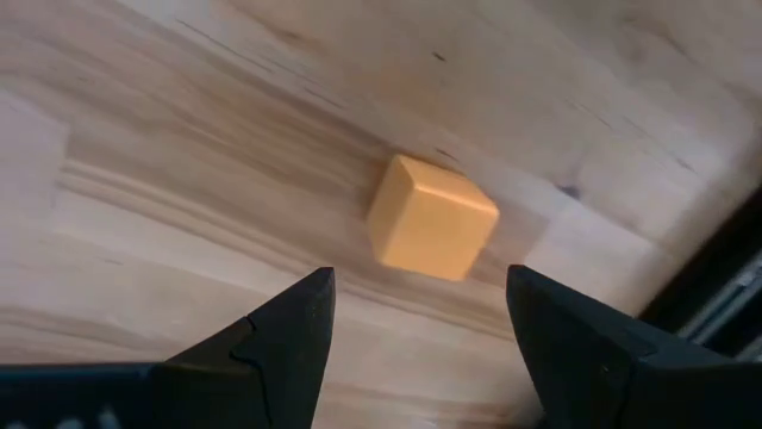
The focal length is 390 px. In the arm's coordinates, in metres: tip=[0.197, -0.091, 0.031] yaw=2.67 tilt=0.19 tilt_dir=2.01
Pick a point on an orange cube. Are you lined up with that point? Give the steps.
Orange cube: at (431, 217)
Spot straight below the gripper: (414, 253)
Error right in the picture ≈ 0.005 m
Error up in the picture ≈ 0.013 m
Picture right, in the arm's axes = (cos(yaw), sin(yaw)) = (cos(2.67), sin(2.67)) = (-0.891, 0.454)
Picture up, in the arm's axes = (-sin(yaw), cos(yaw)) = (-0.454, -0.891)
Move = error right × picture right + error up × picture up = 0.005 × (-0.891, 0.454) + 0.013 × (-0.454, -0.891) = (-0.010, -0.009) m
Goal = tip + move = (0.197, -0.091) + (-0.010, -0.009) = (0.187, -0.100) m
Length of the move = √((-0.010)² + (-0.009)²) = 0.013 m
Lined up (within 0.02 m)? 0.013 < 0.02, so yes
